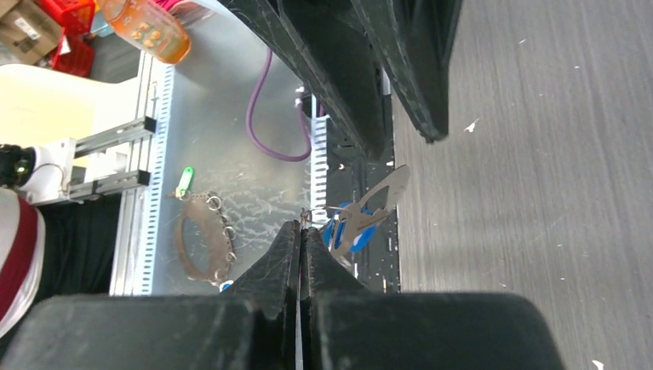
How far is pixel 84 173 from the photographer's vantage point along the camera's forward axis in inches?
33.41

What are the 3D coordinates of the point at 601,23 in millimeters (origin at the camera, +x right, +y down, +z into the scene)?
(310, -183, 429)

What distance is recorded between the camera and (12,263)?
738 millimetres

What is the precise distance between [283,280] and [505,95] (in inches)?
17.92

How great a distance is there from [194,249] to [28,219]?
0.458 meters

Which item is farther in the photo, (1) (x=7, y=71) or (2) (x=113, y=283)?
(1) (x=7, y=71)

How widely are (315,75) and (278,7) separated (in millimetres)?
27

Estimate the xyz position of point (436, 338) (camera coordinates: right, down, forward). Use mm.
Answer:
(10, 14, 33)

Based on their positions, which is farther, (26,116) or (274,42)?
(26,116)

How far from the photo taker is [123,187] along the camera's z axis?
2.426 feet

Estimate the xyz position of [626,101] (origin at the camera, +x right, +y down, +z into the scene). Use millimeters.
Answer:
(317, -88, 402)

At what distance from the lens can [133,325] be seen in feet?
0.105

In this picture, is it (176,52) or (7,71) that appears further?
(7,71)

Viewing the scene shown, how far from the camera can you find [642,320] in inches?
14.12

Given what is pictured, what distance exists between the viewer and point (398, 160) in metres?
0.503

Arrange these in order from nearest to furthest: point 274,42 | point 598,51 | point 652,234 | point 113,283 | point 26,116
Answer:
1. point 274,42
2. point 652,234
3. point 598,51
4. point 113,283
5. point 26,116

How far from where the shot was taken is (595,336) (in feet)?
1.215

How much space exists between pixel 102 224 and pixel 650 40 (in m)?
0.965

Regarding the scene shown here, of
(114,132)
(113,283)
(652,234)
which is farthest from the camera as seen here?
(114,132)

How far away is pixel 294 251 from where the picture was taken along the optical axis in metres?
0.109

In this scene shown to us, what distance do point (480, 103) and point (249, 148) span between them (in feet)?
1.188

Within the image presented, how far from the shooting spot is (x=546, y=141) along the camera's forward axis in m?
0.428

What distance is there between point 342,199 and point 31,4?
2998mm
